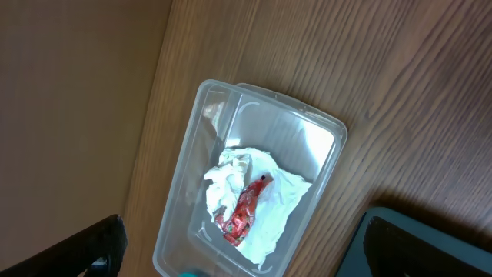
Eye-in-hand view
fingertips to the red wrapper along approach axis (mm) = 239
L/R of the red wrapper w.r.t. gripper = left
